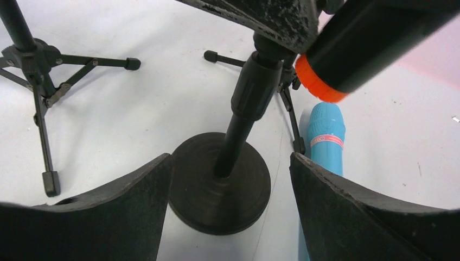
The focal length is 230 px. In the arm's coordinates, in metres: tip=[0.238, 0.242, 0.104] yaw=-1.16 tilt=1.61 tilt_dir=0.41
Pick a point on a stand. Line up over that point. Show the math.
Stand: pixel (247, 109)
Going straight down, the gripper lands at: (213, 213)
Gap right in the picture ≈ 0.007 m
Gap up in the picture ≈ 0.025 m
Picture right, in the arm's axes = (cos(yaw), sin(yaw)) = (cos(-1.16), sin(-1.16)) = (0.399, -0.917)
Picture up, in the arm's axes = (-sin(yaw), cos(yaw)) = (0.917, 0.399)
Move = gap right × picture right + gap up × picture up = 0.007 × (0.399, -0.917) + 0.025 × (0.917, 0.399) = (0.026, 0.004) m
New position = tip + move = (0.238, 0.242) + (0.026, 0.004) = (0.264, 0.246) m
Length of the move = √(0.026² + 0.004²) = 0.026 m
Lined up to begin with (within 0.02 m)? 0.026 ≥ 0.02, so no
